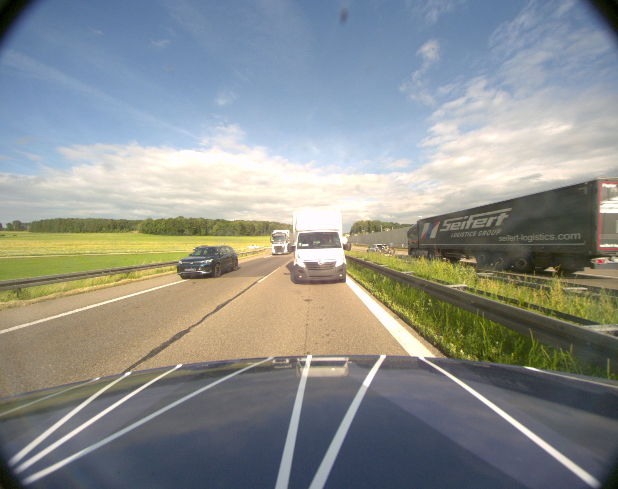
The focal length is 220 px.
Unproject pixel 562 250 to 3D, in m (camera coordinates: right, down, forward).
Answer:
(10.76, 0.16, 9.26)

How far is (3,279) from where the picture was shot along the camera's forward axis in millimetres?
23246

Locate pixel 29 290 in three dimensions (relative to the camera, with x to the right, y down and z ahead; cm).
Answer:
(-906, 140, 700)

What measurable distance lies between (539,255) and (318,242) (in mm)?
10828

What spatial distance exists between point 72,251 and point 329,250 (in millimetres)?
91920

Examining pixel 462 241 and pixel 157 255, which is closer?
pixel 462 241

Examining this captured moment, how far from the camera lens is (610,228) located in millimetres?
7764

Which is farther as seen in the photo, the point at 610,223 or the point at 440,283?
the point at 610,223

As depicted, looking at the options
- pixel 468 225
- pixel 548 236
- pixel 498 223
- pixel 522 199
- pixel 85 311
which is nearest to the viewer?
pixel 85 311

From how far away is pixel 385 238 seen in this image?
75.0 m

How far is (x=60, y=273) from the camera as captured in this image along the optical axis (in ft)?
90.7

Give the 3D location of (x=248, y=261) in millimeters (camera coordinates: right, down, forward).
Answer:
(-6526, 1534, 23090)

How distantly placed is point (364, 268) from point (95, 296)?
10.7 m

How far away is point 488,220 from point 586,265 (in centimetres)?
513

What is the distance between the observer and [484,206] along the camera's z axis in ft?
43.9

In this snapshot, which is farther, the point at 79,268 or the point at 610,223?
the point at 79,268

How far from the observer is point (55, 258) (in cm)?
5179

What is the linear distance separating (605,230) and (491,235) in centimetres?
505

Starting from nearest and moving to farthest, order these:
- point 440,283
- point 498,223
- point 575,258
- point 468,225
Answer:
point 440,283 → point 575,258 → point 498,223 → point 468,225

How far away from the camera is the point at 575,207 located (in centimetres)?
878

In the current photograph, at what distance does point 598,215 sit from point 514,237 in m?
3.53

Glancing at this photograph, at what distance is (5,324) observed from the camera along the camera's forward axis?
524 centimetres

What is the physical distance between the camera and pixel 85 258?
50130 millimetres
